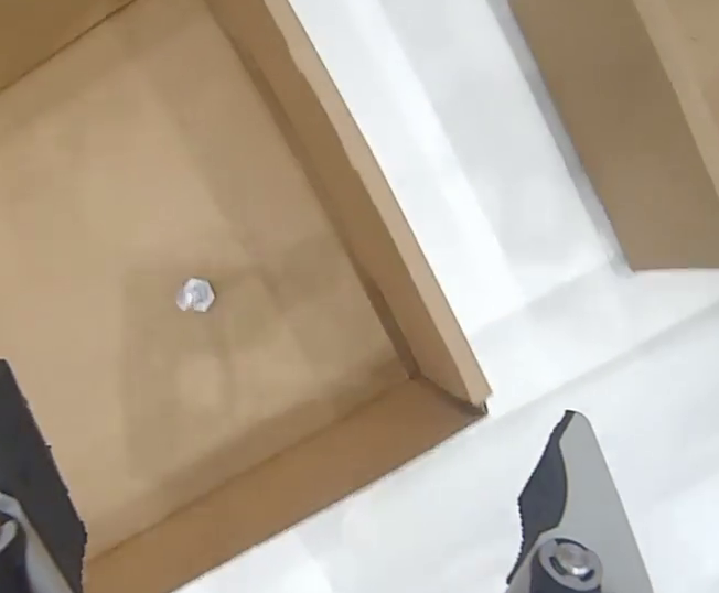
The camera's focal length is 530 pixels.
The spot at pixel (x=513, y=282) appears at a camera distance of 262 millimetres.
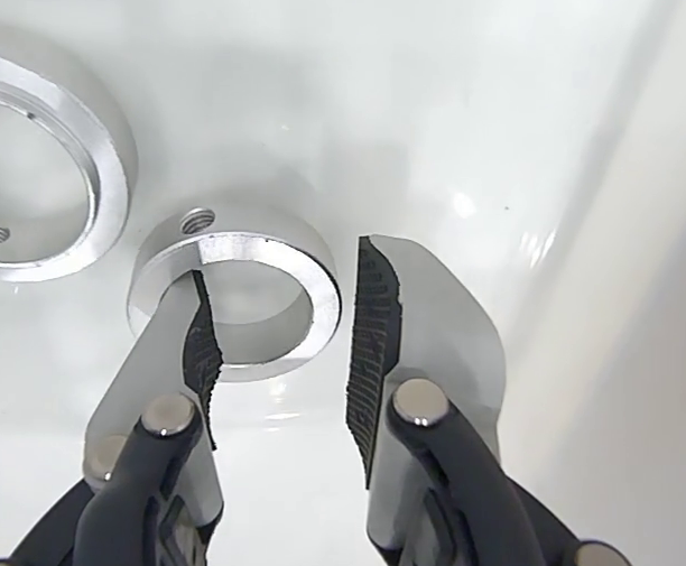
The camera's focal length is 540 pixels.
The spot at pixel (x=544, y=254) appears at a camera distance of 150 millimetres.
